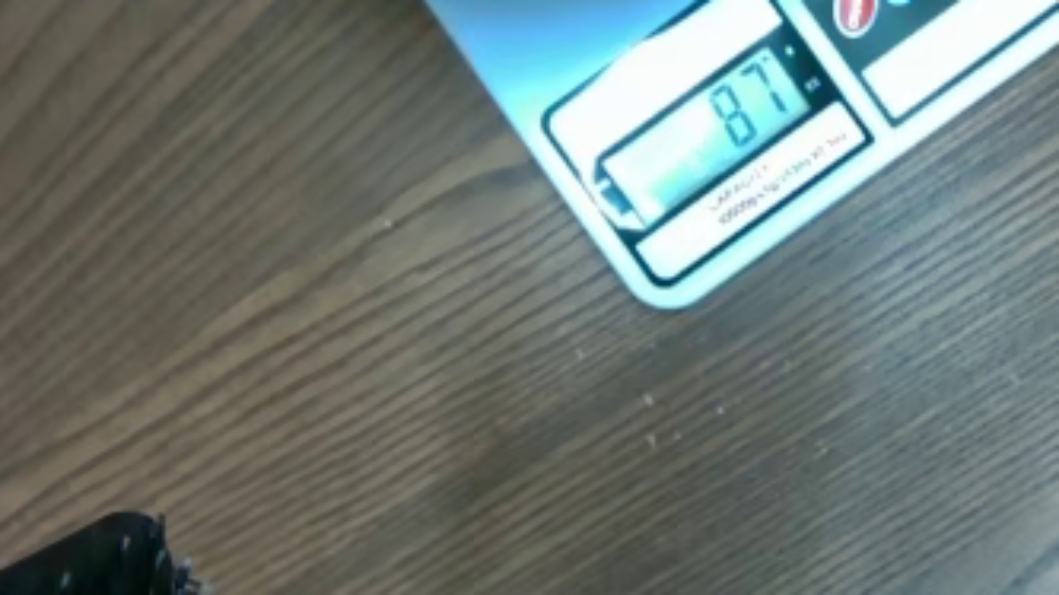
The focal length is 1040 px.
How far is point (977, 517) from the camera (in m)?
0.275
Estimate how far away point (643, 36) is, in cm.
26.6
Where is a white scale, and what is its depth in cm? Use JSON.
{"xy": [729, 49], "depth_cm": 26.6}
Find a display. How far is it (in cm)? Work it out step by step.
Location: (752, 106)
Endpoints: (624, 193), (791, 76)
Apparent size = sqrt((791 - 624)**2 + (193 - 76)**2) = 204 px
Actual size ~ 5.2 cm
Distance from the camera = focal length * actual size / apparent size = 1040 * 5.2 / 204 = 26.5 cm
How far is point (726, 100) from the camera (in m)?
0.267
